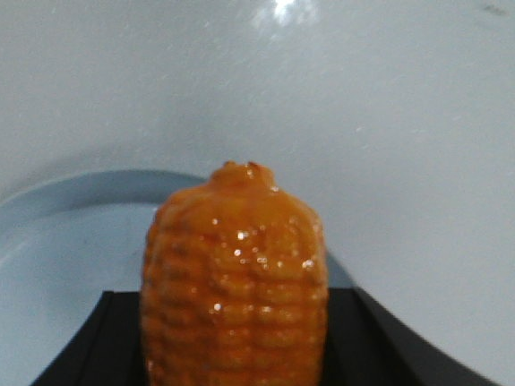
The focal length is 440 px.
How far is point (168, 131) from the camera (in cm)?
17.9
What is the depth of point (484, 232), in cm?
18.5
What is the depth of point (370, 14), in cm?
18.7
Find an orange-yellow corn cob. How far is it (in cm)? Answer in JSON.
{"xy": [235, 288], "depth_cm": 8.1}
